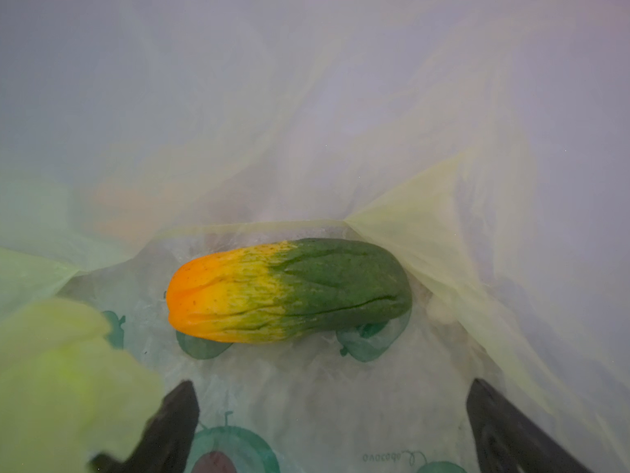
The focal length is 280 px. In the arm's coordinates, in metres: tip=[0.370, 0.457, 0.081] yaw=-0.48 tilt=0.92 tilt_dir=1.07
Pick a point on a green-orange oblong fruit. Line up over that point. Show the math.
Green-orange oblong fruit: pixel (288, 290)
Spot straight below the gripper: (324, 391)
Gap right in the picture ≈ -0.019 m
Gap up in the picture ≈ 0.042 m
Picture right, in the arm's axes = (cos(yaw), sin(yaw)) = (cos(-0.48), sin(-0.48)) = (0.887, -0.462)
Picture up, in the arm's axes = (-sin(yaw), cos(yaw)) = (0.462, 0.887)
Move = gap right · picture right + gap up · picture up = -0.019 · (0.887, -0.462) + 0.042 · (0.462, 0.887) = (0.003, 0.046) m
Goal = tip + move = (0.370, 0.457) + (0.003, 0.046) = (0.373, 0.503) m
Distance to move = √(0.003² + 0.046²) = 0.046 m
Lined up to begin with (within 0.02 m)? 0.046 ≥ 0.02, so no
